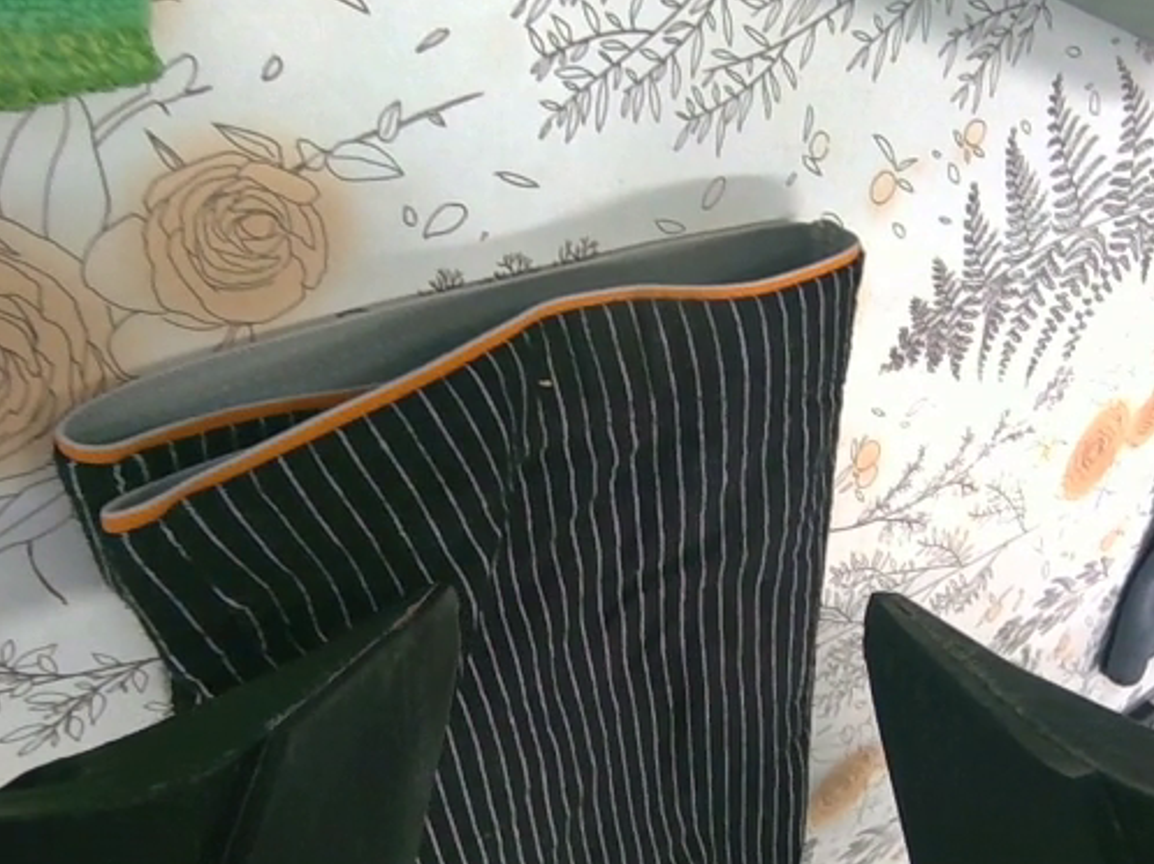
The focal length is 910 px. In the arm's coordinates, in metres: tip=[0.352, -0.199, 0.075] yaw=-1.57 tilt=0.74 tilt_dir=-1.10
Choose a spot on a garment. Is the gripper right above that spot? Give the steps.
Garment: at (571, 450)
Where the gripper would land: (531, 507)
Error right in the picture ≈ 0.009 m
Error up in the picture ≈ 0.011 m
Picture right, in the arm's axes = (cos(yaw), sin(yaw)) = (cos(-1.57), sin(-1.57)) = (0.001, -1.000)
Picture up, in the arm's axes = (-sin(yaw), cos(yaw)) = (1.000, 0.001)
Move = error right × picture right + error up × picture up = 0.009 × (0.001, -1.000) + 0.011 × (1.000, 0.001) = (0.011, -0.009) m
New position = tip + move = (0.352, -0.199) + (0.011, -0.009) = (0.363, -0.208) m
Distance to move = √(0.011² + (-0.009)²) = 0.014 m
Lined up (within 0.02 m)? 0.014 < 0.02, so yes
